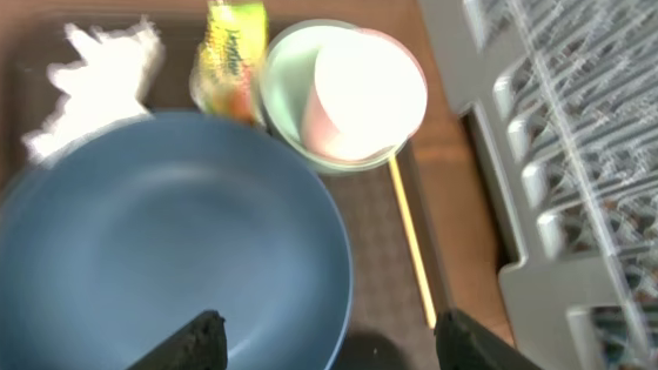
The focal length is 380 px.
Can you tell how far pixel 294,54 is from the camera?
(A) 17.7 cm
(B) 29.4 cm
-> (B) 29.4 cm
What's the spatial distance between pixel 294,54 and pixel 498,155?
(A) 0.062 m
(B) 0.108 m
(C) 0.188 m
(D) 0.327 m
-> (C) 0.188 m
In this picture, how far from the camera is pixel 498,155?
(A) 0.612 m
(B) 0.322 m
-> (B) 0.322 m
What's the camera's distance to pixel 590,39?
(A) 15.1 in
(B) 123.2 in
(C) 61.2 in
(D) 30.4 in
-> (A) 15.1 in
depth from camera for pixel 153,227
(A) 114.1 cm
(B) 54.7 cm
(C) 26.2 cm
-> (C) 26.2 cm
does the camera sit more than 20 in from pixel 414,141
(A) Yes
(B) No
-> (B) No
